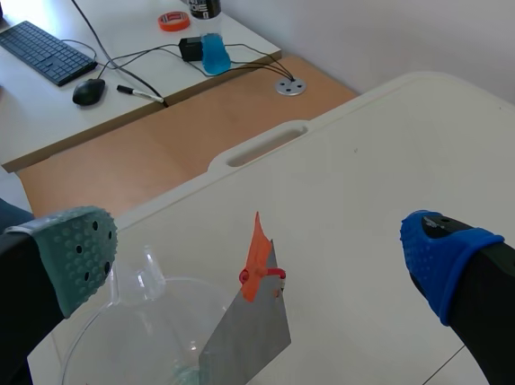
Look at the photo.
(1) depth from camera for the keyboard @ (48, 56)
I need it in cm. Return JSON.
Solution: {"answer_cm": 90.9}
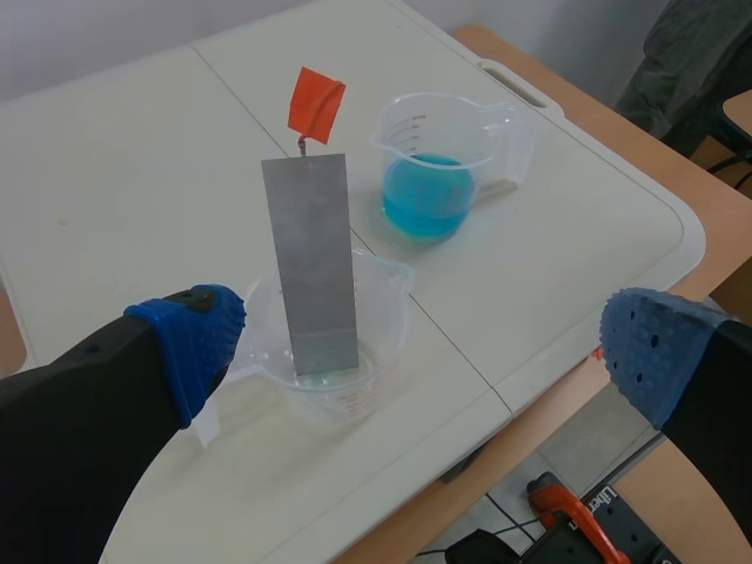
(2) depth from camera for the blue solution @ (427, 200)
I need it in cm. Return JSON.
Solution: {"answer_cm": 35.1}
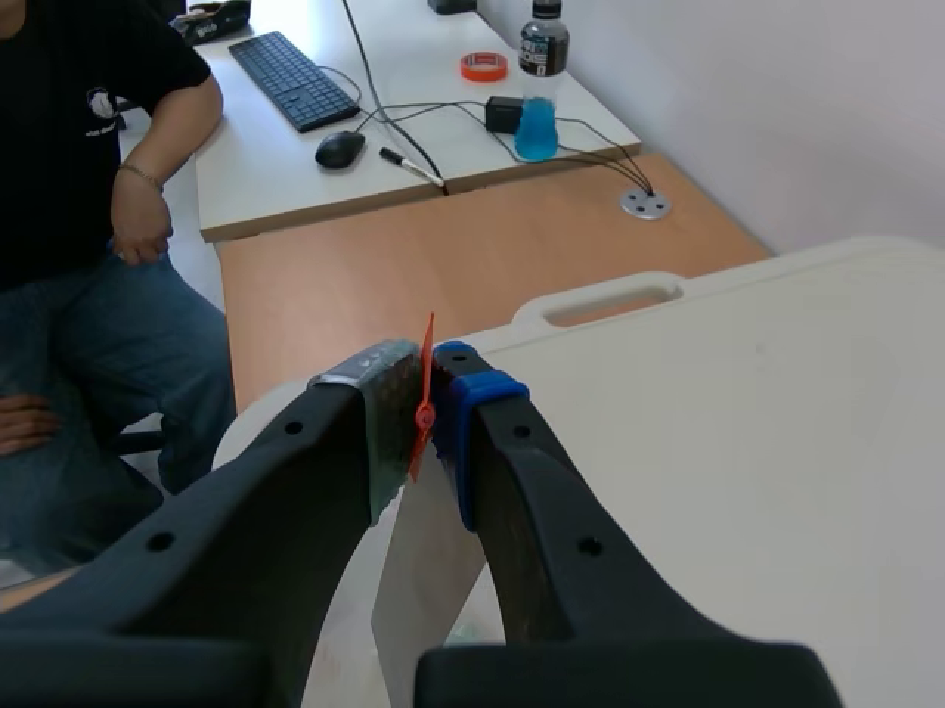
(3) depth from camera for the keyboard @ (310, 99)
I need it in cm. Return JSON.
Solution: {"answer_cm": 99.0}
